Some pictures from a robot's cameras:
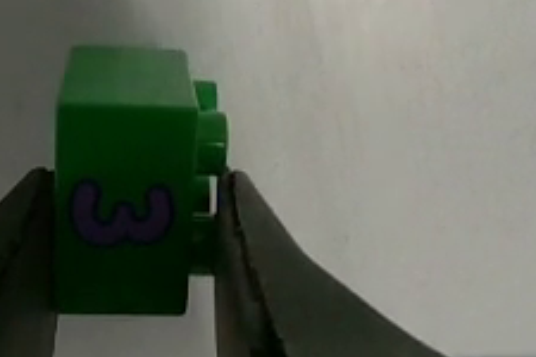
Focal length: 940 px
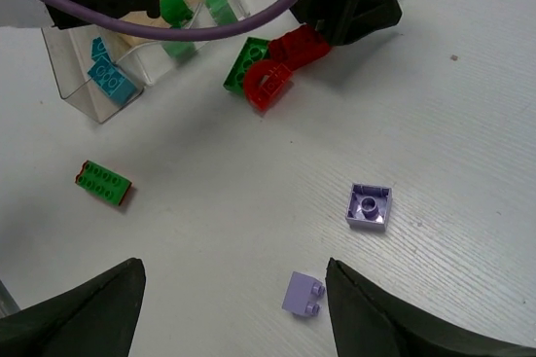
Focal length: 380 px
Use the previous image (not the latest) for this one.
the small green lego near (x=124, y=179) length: 0.042 m
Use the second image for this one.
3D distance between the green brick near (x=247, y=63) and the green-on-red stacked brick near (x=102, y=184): 0.207 m
